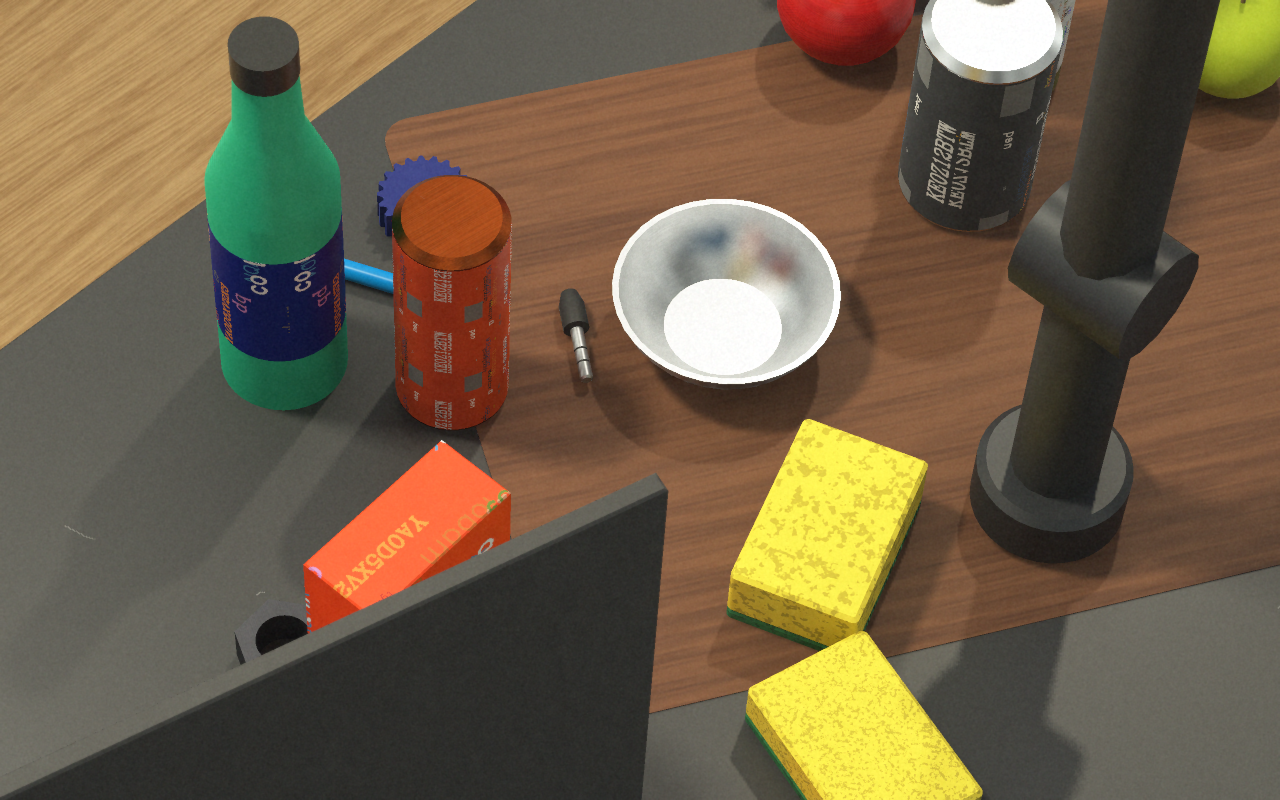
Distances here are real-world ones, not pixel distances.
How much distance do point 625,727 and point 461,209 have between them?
38.5 cm

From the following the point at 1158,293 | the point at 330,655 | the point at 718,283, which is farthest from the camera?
the point at 718,283

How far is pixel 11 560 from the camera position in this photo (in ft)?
5.502

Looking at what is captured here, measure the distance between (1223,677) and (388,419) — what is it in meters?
0.403

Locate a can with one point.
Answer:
[978, 109]

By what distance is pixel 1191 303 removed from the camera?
1.785 m

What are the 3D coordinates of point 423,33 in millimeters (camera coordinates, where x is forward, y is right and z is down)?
(2971, -174, -295)

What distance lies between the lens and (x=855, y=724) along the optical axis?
161.5 centimetres

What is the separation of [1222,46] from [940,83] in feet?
0.581

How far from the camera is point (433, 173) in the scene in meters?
1.790

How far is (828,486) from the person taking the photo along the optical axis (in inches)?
65.89

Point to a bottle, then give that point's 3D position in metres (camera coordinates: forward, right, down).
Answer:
(275, 231), at (1.615, -0.159, -0.074)

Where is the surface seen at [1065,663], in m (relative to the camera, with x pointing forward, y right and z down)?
(1.669, 0.192, 0.119)

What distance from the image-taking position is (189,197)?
2.869m

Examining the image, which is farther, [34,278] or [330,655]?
[34,278]

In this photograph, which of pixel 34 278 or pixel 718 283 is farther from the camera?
pixel 34 278

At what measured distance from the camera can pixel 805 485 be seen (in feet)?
5.490

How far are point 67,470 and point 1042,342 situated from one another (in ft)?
1.493

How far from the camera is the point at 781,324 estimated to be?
5.784 feet
